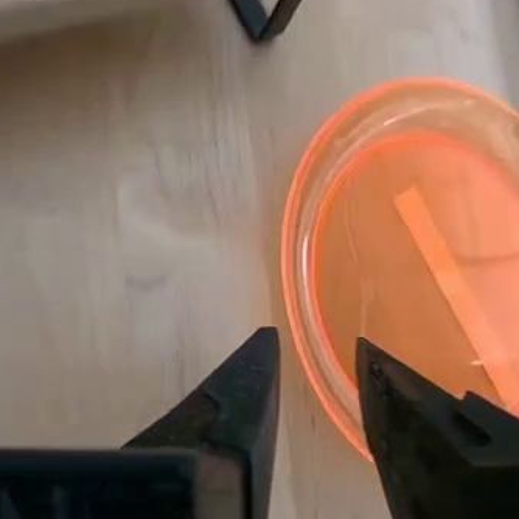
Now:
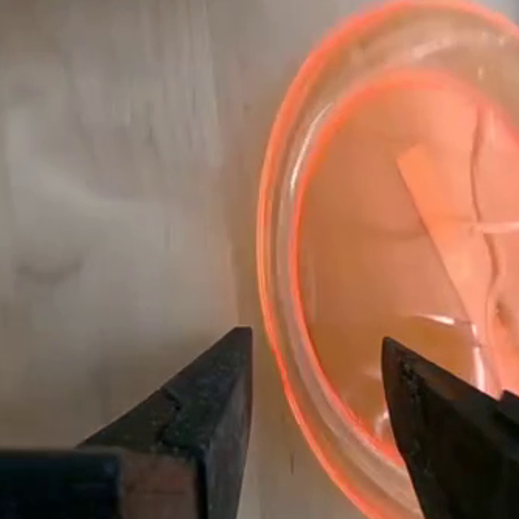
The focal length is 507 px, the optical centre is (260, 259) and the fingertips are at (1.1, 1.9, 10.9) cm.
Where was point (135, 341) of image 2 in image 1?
[199, 334]
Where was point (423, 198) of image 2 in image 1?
[411, 229]
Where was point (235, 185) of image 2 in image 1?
[267, 223]
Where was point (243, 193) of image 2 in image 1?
[273, 229]
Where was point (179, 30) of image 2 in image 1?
[227, 115]
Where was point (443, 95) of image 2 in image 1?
[434, 150]
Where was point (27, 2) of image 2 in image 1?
[128, 107]
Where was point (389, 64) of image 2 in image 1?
[382, 130]
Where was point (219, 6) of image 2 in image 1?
[256, 97]
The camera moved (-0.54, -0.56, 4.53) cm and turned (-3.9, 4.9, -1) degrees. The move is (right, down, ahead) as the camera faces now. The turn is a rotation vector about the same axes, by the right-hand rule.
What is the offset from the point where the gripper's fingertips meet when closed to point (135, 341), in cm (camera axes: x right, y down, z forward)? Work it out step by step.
Match in image 1: (199, 334)
Lens distortion: small
With the camera's turn undone = (199, 334) rotated by (3.9, -4.9, 1) degrees = (154, 298)
Disparity in y = 298 - 341 = -43 px
Pixels from centre = 298 - 259 = 39 px
Depth = (focal length * move down - pixels from centre * move ahead) / disparity = (507 * (-0.56) - 39 * 4.53) / (-43) = (-283.92 - 176.67) / (-43) = -460.59 / (-43) = 10.7 cm
Right of the camera = (x - centre x) * depth / focal length = (135 - 260) * 10.7 / 507 = -2.6 cm
Down from the camera = (y - centre y) * depth / focal length = (341 - 259) * 10.7 / 507 = 1.7 cm
Offset = (right, down, depth) - fingertips = (-2.6, 1.7, 10.7) - (1.1, 1.9, 10.9) = (-3.7, -0.2, -0.2) cm
Between the fingers? maybe
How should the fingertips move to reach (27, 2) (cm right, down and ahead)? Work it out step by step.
Match in image 1: (128, 107)
Lens distortion: small
With the camera's turn undone = (128, 107) rotated by (3.9, -4.9, 1) degrees = (80, 61)
Disparity in y = 61 - 2 = 59 px
Pixels from centre = 61 - 259 = -198 px
Depth = (focal length * move down - pixels from centre * move ahead) / disparity = (507 * (-0.56) - (-198) * 4.53) / 59 = (-283.92 - (-896.94)) / 59 = 613.02 / 59 = 10.4 cm
Right of the camera = (x - centre x) * depth / focal length = (27 - 260) * 10.4 / 507 = -4.8 cm
Down from the camera = (y - centre y) * depth / focal length = (2 - 259) * 10.4 / 507 = -5.3 cm
Offset = (right, down, depth) - fingertips = (-4.8, -5.3, 10.4) - (1.1, 1.9, 10.9) = (-5.9, -7.2, -0.5) cm
Between the fingers? no
